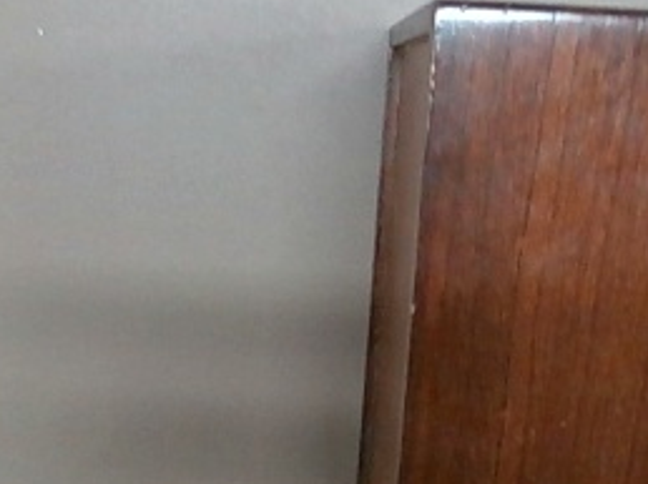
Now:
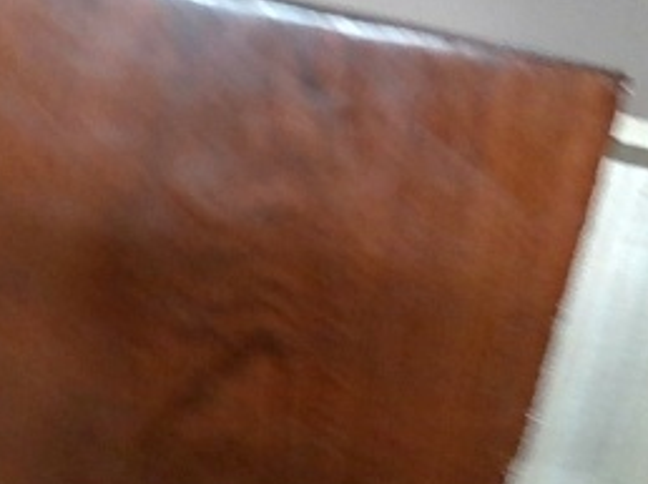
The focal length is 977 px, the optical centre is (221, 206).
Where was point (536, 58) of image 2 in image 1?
out of view
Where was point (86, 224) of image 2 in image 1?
out of view
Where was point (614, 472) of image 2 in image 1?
out of view
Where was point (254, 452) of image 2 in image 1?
out of view
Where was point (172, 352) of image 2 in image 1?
out of view
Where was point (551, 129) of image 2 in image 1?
out of view
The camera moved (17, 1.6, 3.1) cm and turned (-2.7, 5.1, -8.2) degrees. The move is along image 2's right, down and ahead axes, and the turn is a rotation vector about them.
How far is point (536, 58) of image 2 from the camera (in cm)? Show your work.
Match in image 1: out of view, so can't triangulate
Depth by eye: about 32.6 cm
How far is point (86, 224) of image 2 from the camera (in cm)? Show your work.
Match in image 1: out of view, so can't triangulate
Depth by eye: about 33.5 cm
